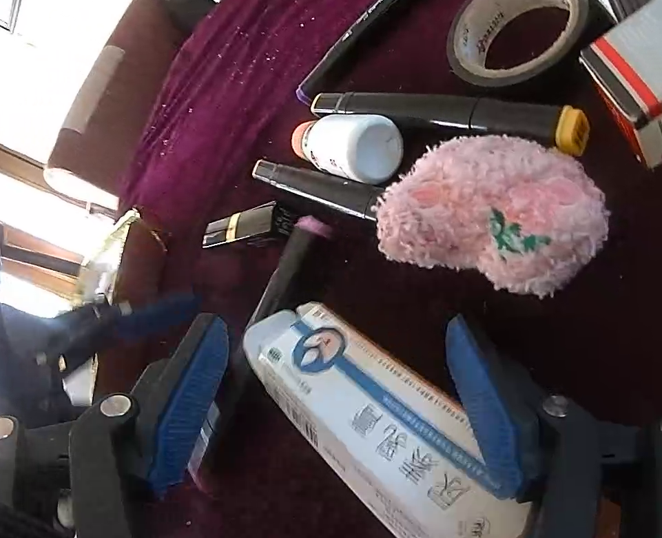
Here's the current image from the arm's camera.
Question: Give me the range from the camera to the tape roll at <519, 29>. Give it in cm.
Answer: ~13.3 cm.

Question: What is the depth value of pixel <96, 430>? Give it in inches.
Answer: ~2.7 in.

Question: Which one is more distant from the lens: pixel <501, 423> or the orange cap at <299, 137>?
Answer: The orange cap at <299, 137>.

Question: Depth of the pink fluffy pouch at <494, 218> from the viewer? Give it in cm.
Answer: ~9.0 cm.

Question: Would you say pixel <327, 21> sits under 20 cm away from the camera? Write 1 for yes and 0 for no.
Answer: 0

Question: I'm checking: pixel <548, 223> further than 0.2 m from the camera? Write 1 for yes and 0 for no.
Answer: 0

